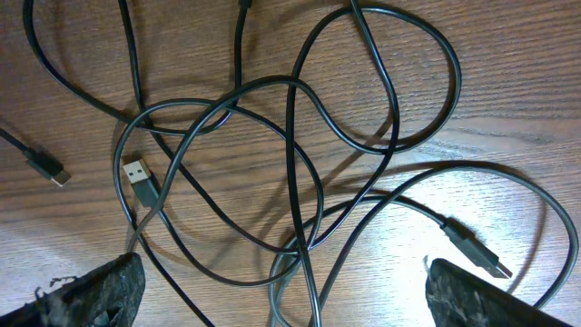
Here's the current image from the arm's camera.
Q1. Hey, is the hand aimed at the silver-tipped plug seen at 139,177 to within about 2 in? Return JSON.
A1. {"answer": false}

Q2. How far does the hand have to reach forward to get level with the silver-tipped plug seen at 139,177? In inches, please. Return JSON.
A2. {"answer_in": 3.4}

